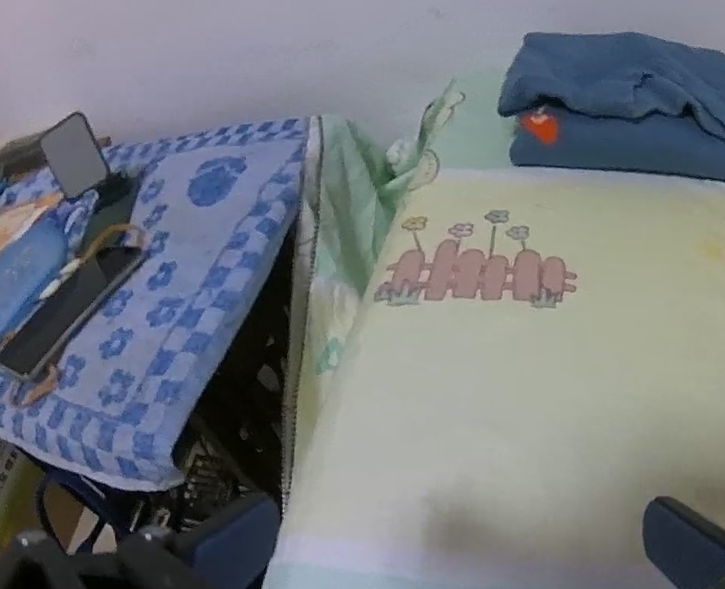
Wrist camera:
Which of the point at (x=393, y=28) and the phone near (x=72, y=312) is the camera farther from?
point at (x=393, y=28)
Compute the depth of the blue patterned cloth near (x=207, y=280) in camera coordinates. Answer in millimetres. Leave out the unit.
455
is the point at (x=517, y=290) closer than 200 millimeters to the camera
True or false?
False
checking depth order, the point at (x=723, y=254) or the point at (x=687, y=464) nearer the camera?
point at (x=687, y=464)
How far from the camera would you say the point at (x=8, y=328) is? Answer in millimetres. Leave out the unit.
475
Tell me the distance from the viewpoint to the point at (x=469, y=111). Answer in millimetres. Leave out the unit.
526
